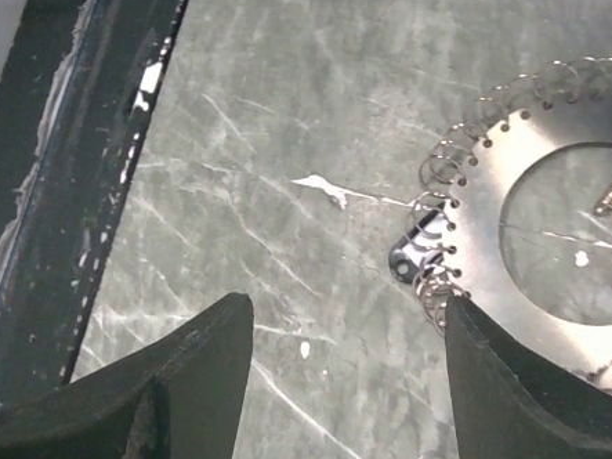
(1) Depth estimate for the point at 600,57, please.
Options: 48.6 centimeters | 28.1 centimeters
Solution: 28.1 centimeters
(2) Could you tell me how far apart the point at 162,72 and the point at 31,379 really are?
Options: 41.0 centimeters | 9.4 centimeters | 19.7 centimeters | 85.5 centimeters
Solution: 19.7 centimeters
(3) how far is the point at 546,203 from the point at 600,57 in real life
Options: 7.8 centimeters | 11.7 centimeters
Solution: 7.8 centimeters
(4) I want to know how far the point at 546,203 is from the camera.
Options: 17.2 centimeters | 45.1 centimeters | 10.6 centimeters | 27.8 centimeters
Solution: 27.8 centimeters
